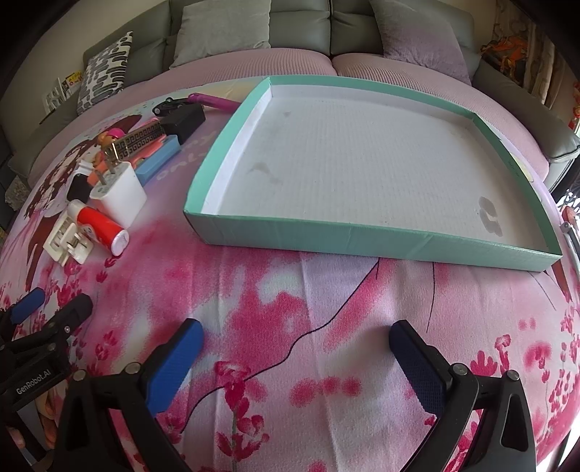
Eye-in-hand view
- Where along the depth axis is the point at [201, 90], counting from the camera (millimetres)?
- 292 mm
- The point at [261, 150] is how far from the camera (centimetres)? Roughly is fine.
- 17 cm
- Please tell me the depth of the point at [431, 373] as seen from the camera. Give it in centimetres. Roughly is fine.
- 6 cm
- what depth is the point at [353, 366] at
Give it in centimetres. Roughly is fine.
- 9 cm
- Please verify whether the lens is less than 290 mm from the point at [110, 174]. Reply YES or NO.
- YES
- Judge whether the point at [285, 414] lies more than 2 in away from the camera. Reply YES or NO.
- YES
